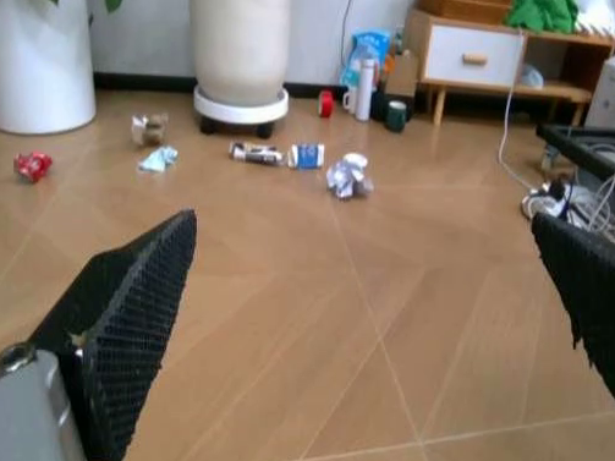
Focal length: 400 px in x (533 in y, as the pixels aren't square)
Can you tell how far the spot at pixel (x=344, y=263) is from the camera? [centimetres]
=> 101.9 cm.
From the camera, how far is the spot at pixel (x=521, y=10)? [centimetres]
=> 183.0 cm.
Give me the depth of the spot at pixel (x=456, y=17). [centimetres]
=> 175.6 cm.
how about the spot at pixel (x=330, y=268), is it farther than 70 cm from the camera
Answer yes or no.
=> Yes.
